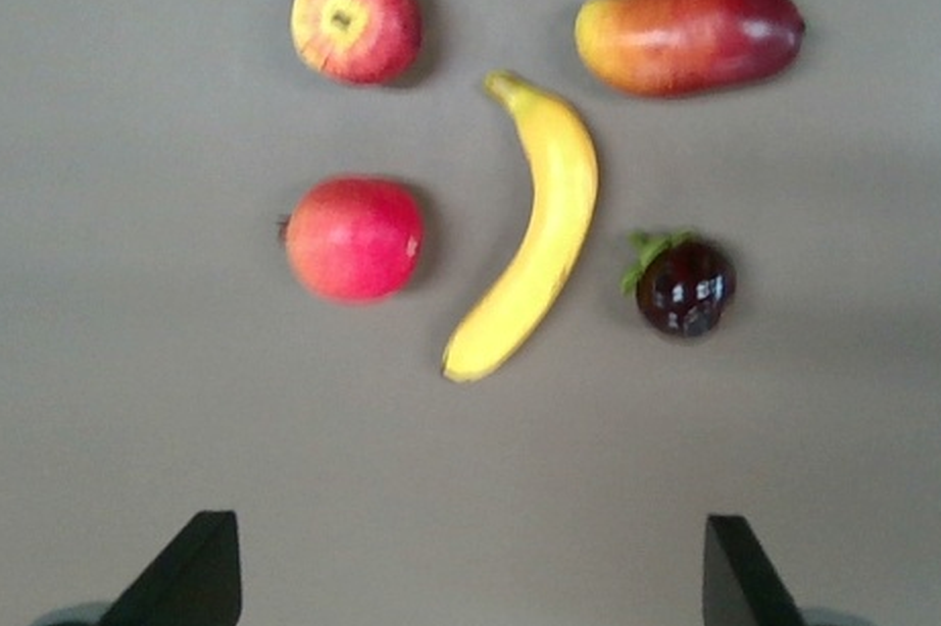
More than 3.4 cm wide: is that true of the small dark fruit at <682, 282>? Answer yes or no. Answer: Yes.
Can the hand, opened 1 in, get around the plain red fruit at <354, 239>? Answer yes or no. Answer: No.
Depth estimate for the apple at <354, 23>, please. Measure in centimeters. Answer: 42.7 cm.
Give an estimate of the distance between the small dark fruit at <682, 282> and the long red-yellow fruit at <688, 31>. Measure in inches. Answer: Roughly 5.3 in.
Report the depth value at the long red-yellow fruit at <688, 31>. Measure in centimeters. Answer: 41.0 cm, roughly.
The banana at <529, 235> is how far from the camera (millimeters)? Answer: Approximately 467 mm.
